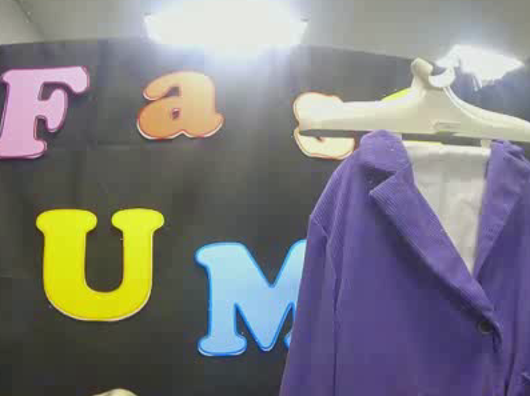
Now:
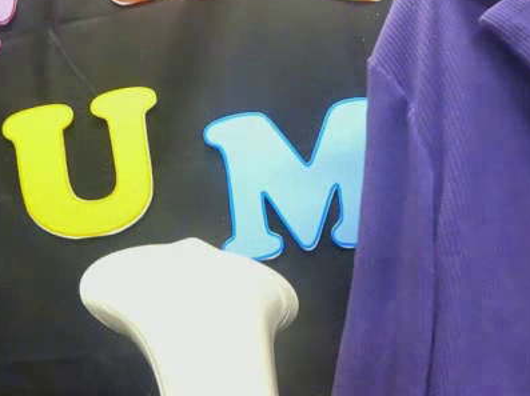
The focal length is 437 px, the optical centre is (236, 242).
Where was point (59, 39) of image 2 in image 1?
[94, 155]
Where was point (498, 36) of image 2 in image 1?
[377, 203]
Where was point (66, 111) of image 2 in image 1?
[91, 217]
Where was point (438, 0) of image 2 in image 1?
[351, 180]
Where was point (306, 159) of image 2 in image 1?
[271, 282]
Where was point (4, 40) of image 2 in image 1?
[50, 146]
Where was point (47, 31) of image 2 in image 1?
[86, 146]
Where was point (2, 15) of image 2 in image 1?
[51, 123]
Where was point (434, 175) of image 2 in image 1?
[335, 276]
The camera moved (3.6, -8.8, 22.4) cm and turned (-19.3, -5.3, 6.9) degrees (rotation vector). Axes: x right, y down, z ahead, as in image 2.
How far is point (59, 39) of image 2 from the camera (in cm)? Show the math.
Match in image 1: (94, 155)
Lens distortion: too large to triangulate
Depth ≈ 72.9 cm
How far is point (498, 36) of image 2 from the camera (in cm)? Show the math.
Match in image 1: (377, 203)
Lens distortion: too large to triangulate
Depth ≈ 19.7 cm
